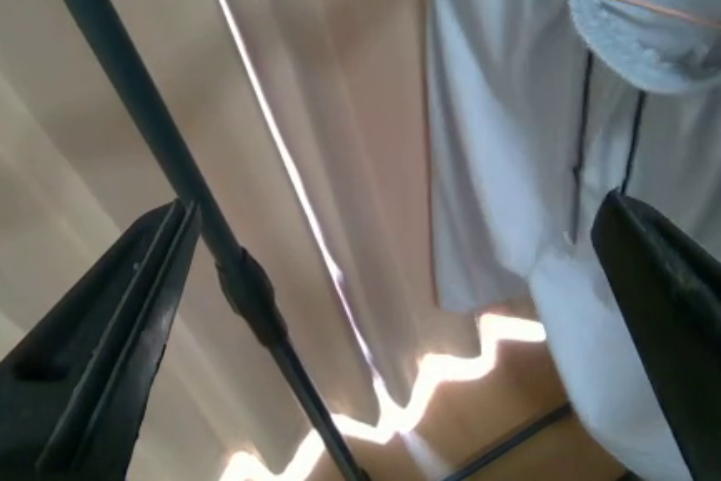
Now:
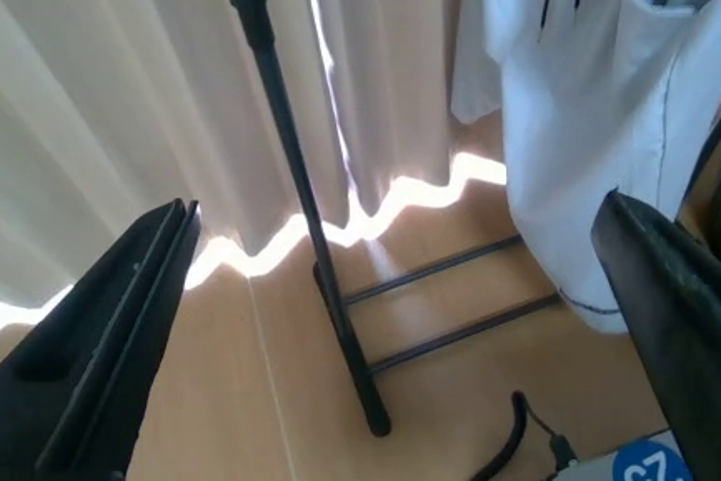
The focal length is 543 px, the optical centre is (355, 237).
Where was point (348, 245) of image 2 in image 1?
[384, 442]
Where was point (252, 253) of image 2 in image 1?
[277, 471]
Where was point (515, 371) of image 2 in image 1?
out of view
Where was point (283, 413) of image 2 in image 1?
out of view
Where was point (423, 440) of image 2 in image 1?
out of view
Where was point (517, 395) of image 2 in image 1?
out of view
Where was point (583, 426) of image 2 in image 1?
out of view
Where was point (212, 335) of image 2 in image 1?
out of view
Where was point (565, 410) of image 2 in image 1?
out of view
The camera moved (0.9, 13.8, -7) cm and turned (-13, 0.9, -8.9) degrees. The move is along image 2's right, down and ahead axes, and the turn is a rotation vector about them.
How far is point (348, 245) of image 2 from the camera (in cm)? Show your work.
Same point in image 1: (384, 442)
Lens distortion: small
With the camera's turn undone = (384, 442) rotated by (13, -0.9, 8.9) degrees = (353, 312)
Parallax in y = 312 - 245 = 67 px
Pixels from centre = 312 - 237 = 75 px
Depth = (focal length × move down - pixels from centre × move ahead) / parallax = (543 × 13.8 - 75 × (-7)) / 67 = (7493.4 - (-525)) / 67 = 8018.4 / 67 = 119.7 cm
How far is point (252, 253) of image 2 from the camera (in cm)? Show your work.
Same point in image 1: (277, 471)
Lens distortion: small
With the camera's turn undone = (277, 471) rotated by (13, -0.9, 8.9) degrees = (250, 322)
Parallax in y = 322 - 253 = 69 px
Pixels from centre = 322 - 237 = 85 px
Depth = (focal length × move down - pixels from centre × move ahead) / parallax = (543 × 13.8 - 85 × (-7)) / 69 = (7493.4 - (-595)) / 69 = 8088.4 / 69 = 117.2 cm
